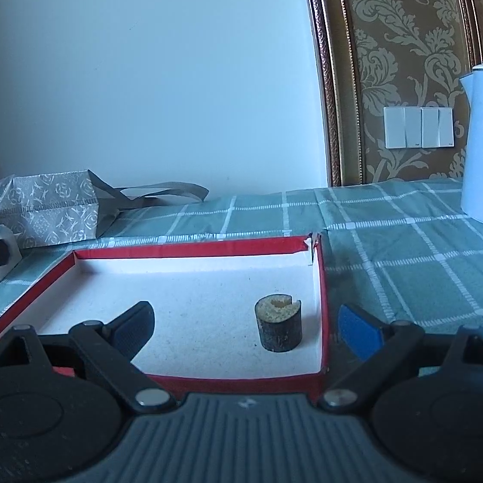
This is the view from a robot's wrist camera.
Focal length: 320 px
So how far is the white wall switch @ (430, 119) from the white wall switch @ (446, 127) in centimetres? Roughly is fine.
5 centimeters.
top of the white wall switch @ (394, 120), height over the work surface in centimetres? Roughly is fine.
13 centimeters.
